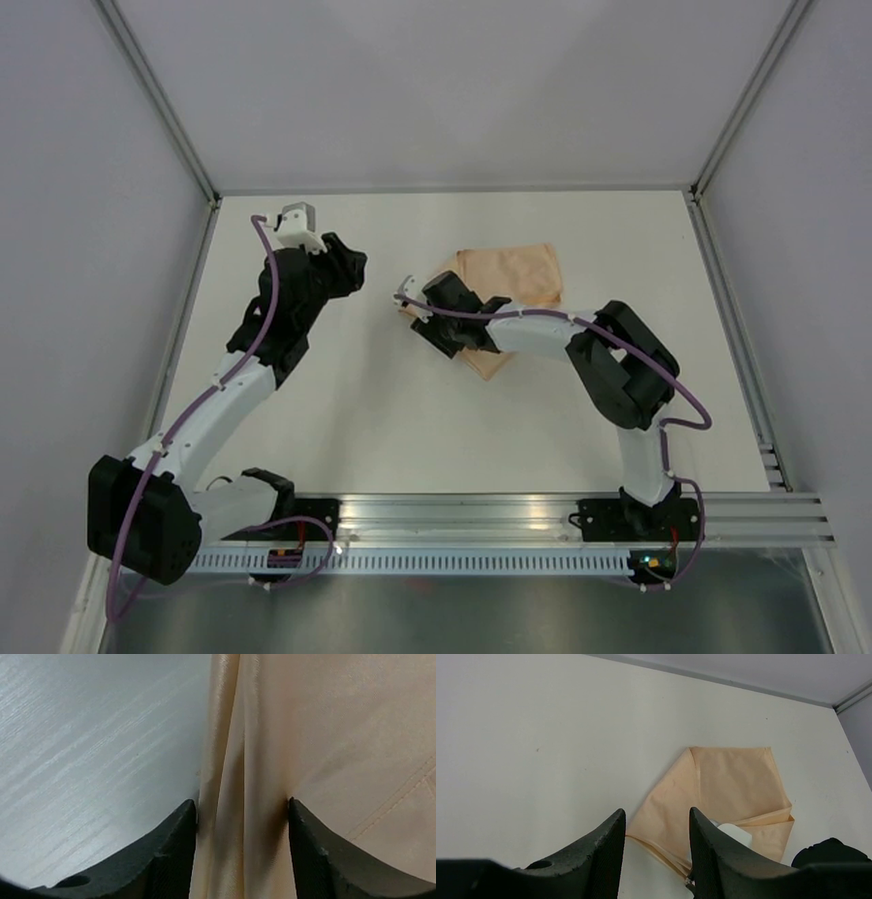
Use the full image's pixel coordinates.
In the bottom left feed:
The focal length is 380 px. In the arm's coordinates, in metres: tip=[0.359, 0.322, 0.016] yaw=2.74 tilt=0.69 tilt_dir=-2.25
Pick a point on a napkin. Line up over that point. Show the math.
Napkin: at (372, 665)
Where the gripper would land: (238, 804)
Gap right in the picture ≈ 0.056 m
Gap up in the picture ≈ 0.054 m
Picture right, in the arm's axes = (cos(yaw), sin(yaw)) = (cos(2.74), sin(2.74)) = (-0.920, 0.391)
Picture up, in the arm's axes = (-sin(yaw), cos(yaw)) = (-0.391, -0.920)
Move = gap right × picture right + gap up × picture up = 0.056 × (-0.920, 0.391) + 0.054 × (-0.391, -0.920) = (-0.073, -0.028) m
Goal = tip + move = (0.359, 0.322) + (-0.073, -0.028) = (0.286, 0.294) m
Length of the move = √((-0.073)² + (-0.028)²) = 0.078 m
Already lined up (within 0.02 m)? 0.078 ≥ 0.02, so no
